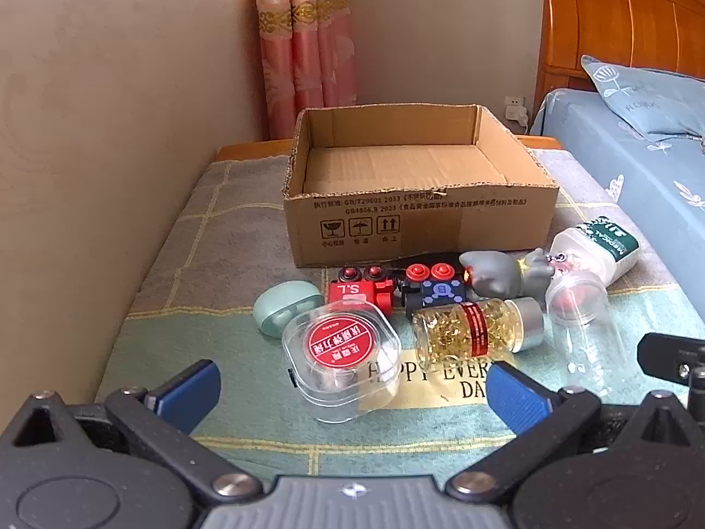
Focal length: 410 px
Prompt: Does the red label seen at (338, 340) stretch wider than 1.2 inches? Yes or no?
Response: Yes

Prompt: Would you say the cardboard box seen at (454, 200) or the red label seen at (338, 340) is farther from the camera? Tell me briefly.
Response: The more distant is the cardboard box.

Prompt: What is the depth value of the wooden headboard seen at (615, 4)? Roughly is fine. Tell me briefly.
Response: 41 inches from the camera.

